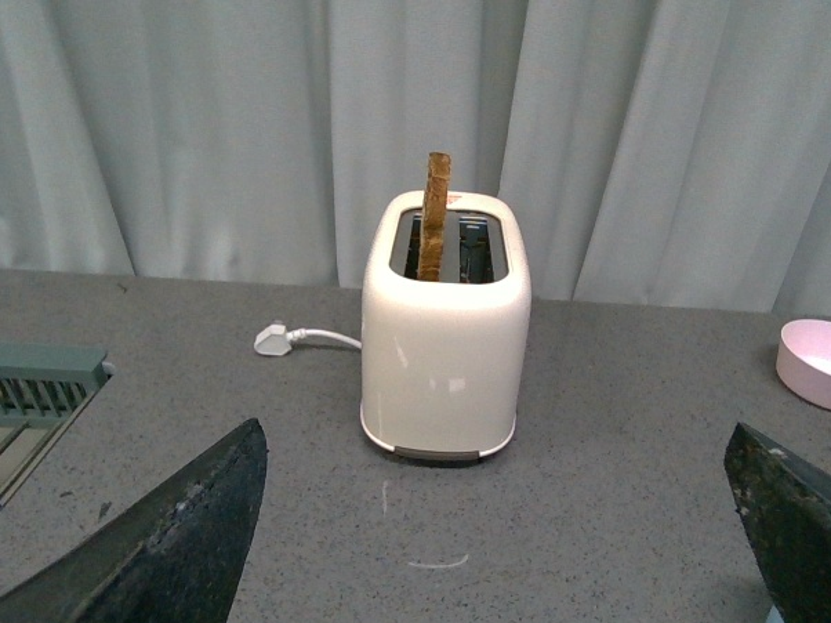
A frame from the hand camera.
Along the tool's pointing axis, how far past the tip is the toaster at pixel (445, 333) (cm)? Digits only.
Answer:
25.8
Estimate the left/right move needed to align the gripper with the toaster at pixel (445, 333). [cm] Digits only. Positive means right.
Answer:
-0.7
